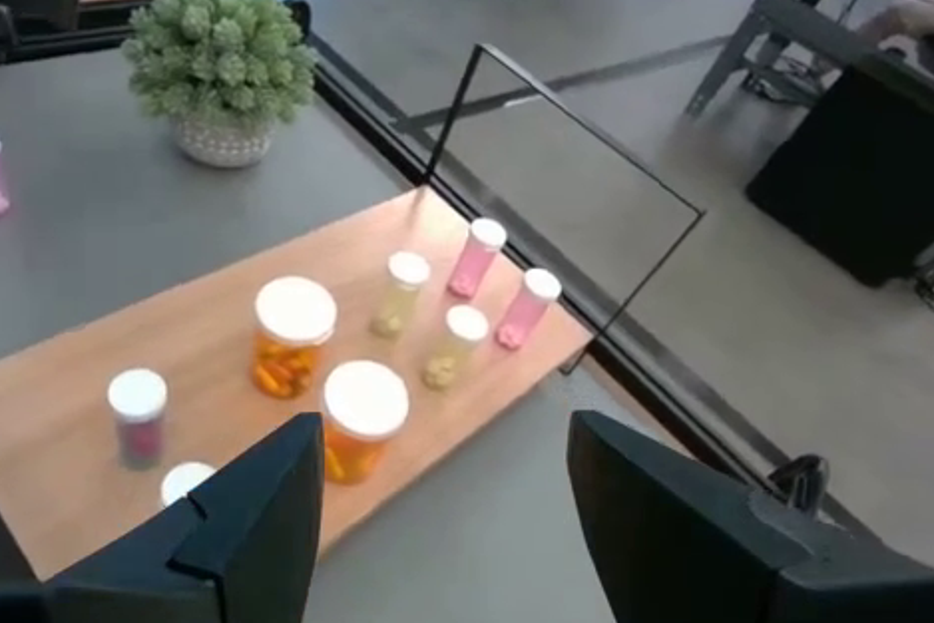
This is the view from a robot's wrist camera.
**Planning a pinch grasp: is the small medicine bottle at (295, 309) narrower than the 3cm finger gap?**
No

**Depth reading at the small medicine bottle at (295, 309)?**
It's roughly 36.0cm from the lens.

**Give the depth of the cap at (367, 391) relative to the camera.**
It's roughly 34.3cm from the lens.

**Looking at the cap at (367, 391), how wide is it?**
4.5cm, roughly.

**Please compute the straight-line distance between the cap at (367, 391) and the small medicine bottle at (295, 309).**
6.2cm

